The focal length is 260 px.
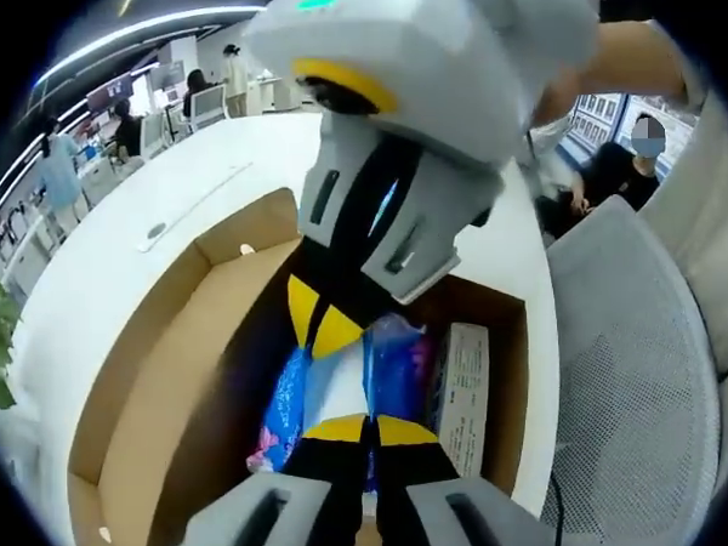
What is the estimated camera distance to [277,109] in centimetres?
363.0

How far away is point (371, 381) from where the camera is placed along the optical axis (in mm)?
125

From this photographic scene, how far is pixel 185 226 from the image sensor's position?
32.9 cm

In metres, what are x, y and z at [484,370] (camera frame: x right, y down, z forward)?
(0.072, 0.057, 0.133)

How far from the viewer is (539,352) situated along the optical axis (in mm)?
206

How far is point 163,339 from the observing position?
181 mm

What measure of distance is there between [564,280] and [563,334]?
0.256 ft

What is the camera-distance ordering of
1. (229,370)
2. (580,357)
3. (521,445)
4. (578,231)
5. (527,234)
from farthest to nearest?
1. (527,234)
2. (578,231)
3. (580,357)
4. (229,370)
5. (521,445)

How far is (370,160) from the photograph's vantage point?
0.310 feet

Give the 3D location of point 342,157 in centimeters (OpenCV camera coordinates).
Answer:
(-0.9, -4.9, 9.9)

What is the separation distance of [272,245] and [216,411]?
126 mm

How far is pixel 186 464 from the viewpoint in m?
0.077

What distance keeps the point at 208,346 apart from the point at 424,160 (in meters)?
0.143

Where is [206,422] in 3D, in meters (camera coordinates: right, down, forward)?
(-0.082, 0.074, 0.096)

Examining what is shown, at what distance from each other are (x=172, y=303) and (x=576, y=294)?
47.2 centimetres

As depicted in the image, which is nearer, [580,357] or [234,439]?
[234,439]

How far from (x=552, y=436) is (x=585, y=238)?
269 millimetres

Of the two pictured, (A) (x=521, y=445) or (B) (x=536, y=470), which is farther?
(B) (x=536, y=470)

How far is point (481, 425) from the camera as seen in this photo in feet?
0.362

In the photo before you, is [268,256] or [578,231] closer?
[268,256]

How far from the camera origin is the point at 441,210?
0.287 feet

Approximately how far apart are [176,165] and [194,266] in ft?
1.799

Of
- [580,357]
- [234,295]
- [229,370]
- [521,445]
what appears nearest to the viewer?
[521,445]
